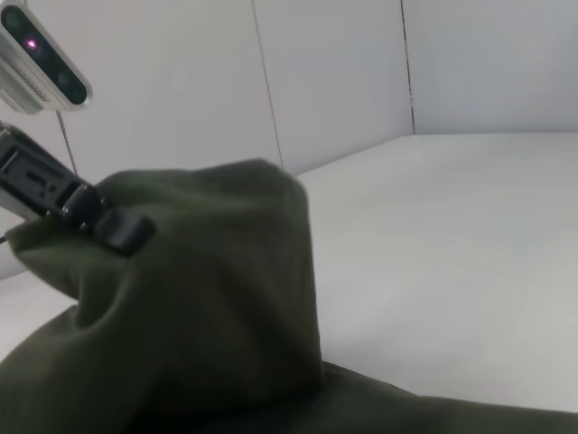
[INFO] distance between point (423, 349) and point (515, 121) (cm): 78.7
[INFO] point (166, 131) distance from lens (cm): 90.9
[INFO] point (423, 349) camera distance (cm): 40.7
[INFO] foreground pick, point (110, 80) vs point (515, 121): point (110, 80)
[INFO] point (488, 120) → point (110, 80) length (cm): 72.0
[INFO] closer one (point (88, 177), point (425, 219)): point (425, 219)
[INFO] measured distance point (425, 219) to point (88, 177) (cm): 50.7
[INFO] point (488, 120) range from camera (cm): 110.7
